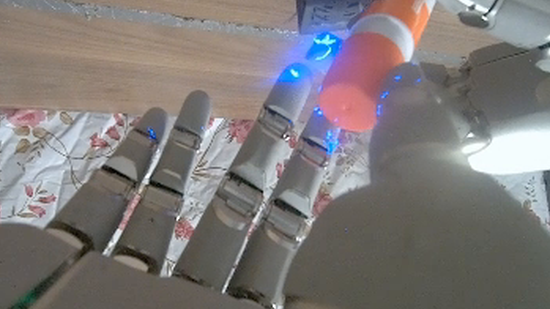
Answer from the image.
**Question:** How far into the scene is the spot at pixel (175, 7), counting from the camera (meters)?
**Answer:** Close to 0.351 m.

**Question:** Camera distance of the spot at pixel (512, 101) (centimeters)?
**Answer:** Approximately 21.4 cm.

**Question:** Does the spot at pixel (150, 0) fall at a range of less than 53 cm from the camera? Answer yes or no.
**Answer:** Yes

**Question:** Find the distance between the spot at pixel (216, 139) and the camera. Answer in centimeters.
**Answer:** The spot at pixel (216, 139) sits about 64.9 cm away.

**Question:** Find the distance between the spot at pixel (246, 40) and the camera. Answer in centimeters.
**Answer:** Somewhere near 42.9 cm.

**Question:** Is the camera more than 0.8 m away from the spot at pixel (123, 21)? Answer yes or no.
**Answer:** No

